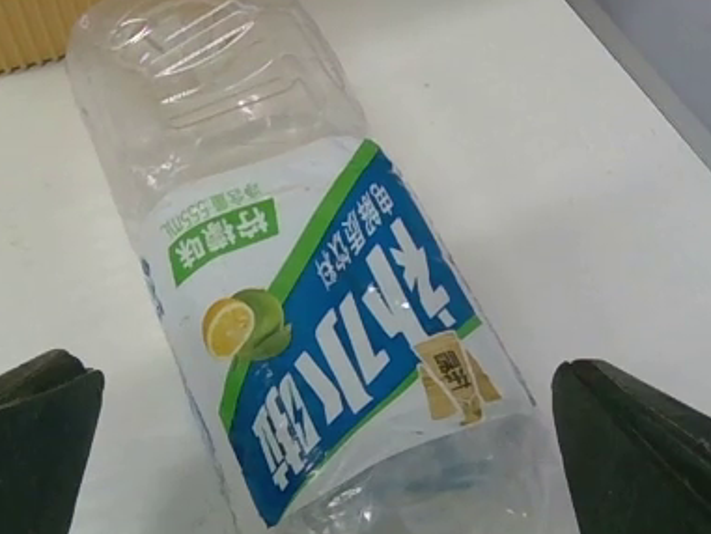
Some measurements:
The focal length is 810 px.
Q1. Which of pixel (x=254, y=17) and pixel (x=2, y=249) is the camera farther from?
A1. pixel (x=2, y=249)

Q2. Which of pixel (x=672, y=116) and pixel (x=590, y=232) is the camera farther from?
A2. pixel (x=672, y=116)

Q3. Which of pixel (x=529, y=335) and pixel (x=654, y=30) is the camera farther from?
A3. pixel (x=654, y=30)

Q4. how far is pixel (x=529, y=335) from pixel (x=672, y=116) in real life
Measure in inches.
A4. approximately 5.3in

